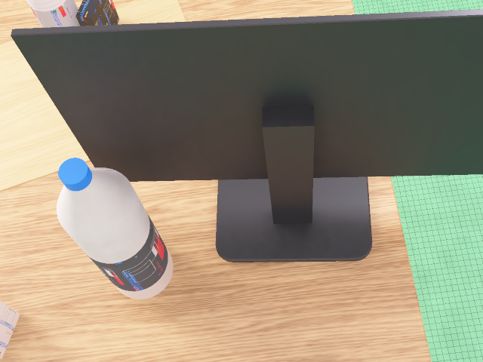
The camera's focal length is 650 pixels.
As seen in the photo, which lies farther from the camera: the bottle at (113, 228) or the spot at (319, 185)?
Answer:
The spot at (319, 185)
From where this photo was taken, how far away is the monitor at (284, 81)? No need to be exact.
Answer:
26 in
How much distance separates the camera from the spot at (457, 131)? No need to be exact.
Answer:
29 in
